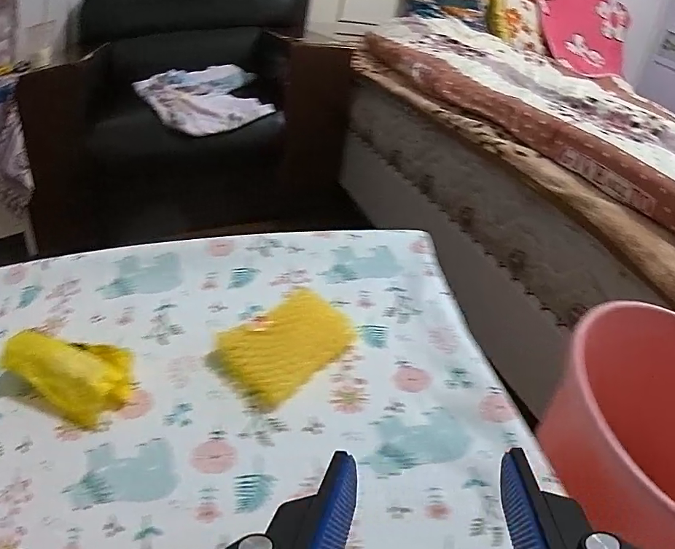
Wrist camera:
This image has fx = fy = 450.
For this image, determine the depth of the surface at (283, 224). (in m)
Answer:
Around 1.351 m.
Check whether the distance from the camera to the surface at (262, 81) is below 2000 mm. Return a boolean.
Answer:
True
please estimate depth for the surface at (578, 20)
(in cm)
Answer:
Around 183.1 cm.
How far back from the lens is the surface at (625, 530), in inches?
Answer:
Around 7.5 in.
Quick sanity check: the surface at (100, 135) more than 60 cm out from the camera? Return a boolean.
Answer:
True
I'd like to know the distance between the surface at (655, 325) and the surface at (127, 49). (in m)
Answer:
Around 1.600 m.
